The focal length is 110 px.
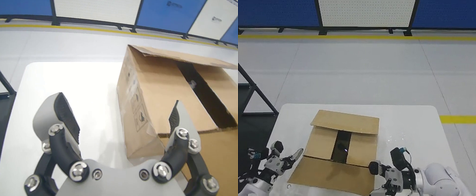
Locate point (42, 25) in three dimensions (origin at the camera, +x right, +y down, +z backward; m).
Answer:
(-1.300, -1.232, -1.804)

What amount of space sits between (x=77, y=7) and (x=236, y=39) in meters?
4.507

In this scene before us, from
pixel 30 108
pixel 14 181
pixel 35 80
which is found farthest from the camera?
pixel 35 80

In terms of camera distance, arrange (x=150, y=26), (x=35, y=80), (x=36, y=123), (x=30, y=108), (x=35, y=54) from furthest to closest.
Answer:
(x=150, y=26), (x=35, y=54), (x=35, y=80), (x=30, y=108), (x=36, y=123)

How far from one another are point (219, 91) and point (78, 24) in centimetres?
248.5

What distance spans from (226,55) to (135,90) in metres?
4.008

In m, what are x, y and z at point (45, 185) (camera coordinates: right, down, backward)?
(-0.044, 0.053, -0.065)

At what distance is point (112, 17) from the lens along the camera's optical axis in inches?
81.66

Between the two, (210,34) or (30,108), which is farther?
(210,34)

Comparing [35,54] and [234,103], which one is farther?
[35,54]

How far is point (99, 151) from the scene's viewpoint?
272 mm

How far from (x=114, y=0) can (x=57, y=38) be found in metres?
1.182

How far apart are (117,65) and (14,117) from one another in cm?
38.5

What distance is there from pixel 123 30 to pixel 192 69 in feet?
7.937

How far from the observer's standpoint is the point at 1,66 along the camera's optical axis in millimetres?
1143

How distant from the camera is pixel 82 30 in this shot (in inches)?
77.34

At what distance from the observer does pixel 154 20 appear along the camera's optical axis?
89.76 inches

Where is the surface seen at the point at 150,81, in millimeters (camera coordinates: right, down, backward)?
(59, -31, -208)

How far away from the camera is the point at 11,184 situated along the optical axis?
20.1cm

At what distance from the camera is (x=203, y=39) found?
292.8cm

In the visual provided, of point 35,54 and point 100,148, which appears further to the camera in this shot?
point 35,54

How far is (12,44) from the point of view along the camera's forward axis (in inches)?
54.29

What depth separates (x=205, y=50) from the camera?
102.65 inches
